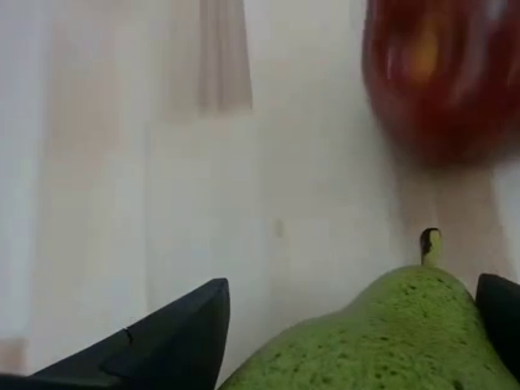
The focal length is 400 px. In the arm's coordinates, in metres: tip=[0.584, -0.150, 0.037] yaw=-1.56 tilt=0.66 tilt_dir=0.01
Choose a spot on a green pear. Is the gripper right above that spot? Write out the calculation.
Green pear: pixel (384, 359)
Where the gripper would land: (342, 310)
Error right in the picture: about 0.002 m
Error up in the picture: about -0.016 m
Picture right, in the arm's axes = (cos(yaw), sin(yaw)) = (cos(-1.56), sin(-1.56)) = (0.011, -1.000)
Picture up, in the arm's axes = (-sin(yaw), cos(yaw)) = (1.000, 0.011)
Move = error right * picture right + error up * picture up = 0.002 * (0.011, -1.000) + (-0.016) * (1.000, 0.011) = (-0.016, -0.002) m
Goal = tip + move = (0.584, -0.150) + (-0.016, -0.002) = (0.568, -0.152) m
Length of the move = sqrt((-0.016)^2 + (-0.002)^2) = 0.016 m
Lined up (within 0.02 m)? 0.016 < 0.02, so yes
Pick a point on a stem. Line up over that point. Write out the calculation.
Stem: pixel (431, 244)
Where the gripper would land: (342, 310)
Error right in the picture: about 0.033 m
Error up in the picture: about 0.023 m
Picture right, in the arm's axes = (cos(yaw), sin(yaw)) = (cos(-1.56), sin(-1.56)) = (0.011, -1.000)
Picture up, in the arm's axes = (-sin(yaw), cos(yaw)) = (1.000, 0.011)
Move = error right * picture right + error up * picture up = 0.033 * (0.011, -1.000) + 0.023 * (1.000, 0.011) = (0.023, -0.033) m
Goal = tip + move = (0.584, -0.150) + (0.023, -0.033) = (0.607, -0.183) m
Length of the move = sqrt(0.023^2 + (-0.033)^2) = 0.040 m
Lined up already (within 0.02 m)? 0.040 >= 0.02, so no
